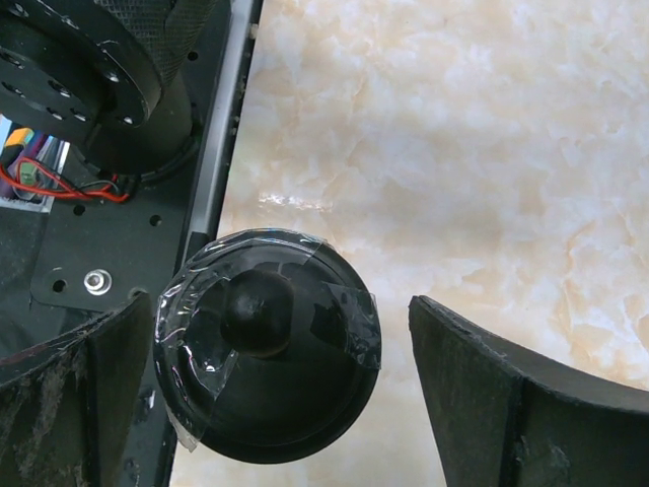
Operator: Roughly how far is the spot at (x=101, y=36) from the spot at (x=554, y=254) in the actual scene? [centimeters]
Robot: Approximately 23.7 cm.
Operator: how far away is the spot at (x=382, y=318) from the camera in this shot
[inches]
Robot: 9.1 in, roughly.
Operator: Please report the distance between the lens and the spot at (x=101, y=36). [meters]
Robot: 0.113 m or so.
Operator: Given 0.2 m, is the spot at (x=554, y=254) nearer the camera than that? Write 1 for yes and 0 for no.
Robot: 0
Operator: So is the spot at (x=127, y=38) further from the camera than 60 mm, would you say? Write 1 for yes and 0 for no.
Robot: 1
